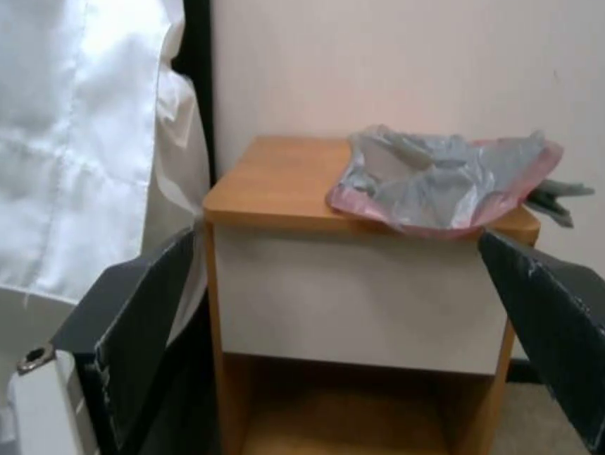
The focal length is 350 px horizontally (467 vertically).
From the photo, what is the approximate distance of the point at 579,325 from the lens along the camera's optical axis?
0.08 meters

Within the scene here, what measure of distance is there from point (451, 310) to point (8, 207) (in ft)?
1.36

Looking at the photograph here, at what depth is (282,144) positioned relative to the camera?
64.5 centimetres

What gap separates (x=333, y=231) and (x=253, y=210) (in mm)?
92

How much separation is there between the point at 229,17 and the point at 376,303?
49.5 cm

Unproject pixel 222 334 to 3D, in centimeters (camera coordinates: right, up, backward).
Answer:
(-10.7, -10.7, -46.1)

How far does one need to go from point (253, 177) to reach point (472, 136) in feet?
1.50

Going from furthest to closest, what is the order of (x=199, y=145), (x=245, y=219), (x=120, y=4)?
(x=199, y=145), (x=245, y=219), (x=120, y=4)

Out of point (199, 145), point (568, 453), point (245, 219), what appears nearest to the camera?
point (245, 219)

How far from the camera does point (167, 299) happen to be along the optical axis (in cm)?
10.6

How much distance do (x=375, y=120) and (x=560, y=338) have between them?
2.078 feet

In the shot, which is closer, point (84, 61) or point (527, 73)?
point (84, 61)

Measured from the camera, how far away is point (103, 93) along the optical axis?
145mm

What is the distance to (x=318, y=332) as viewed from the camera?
17.39 inches

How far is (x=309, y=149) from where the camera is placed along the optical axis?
617 mm

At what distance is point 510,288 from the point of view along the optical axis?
0.341 ft

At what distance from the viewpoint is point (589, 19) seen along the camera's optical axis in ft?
1.98

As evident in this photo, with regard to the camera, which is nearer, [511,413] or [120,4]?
[120,4]

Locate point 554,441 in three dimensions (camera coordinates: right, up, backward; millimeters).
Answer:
(539, -344, -721)

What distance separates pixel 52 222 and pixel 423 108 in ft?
2.13

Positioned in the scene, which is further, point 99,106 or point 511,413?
point 511,413

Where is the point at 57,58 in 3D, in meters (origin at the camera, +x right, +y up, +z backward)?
(-0.101, 0.052, -0.141)

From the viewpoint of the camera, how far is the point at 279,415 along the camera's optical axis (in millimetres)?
654
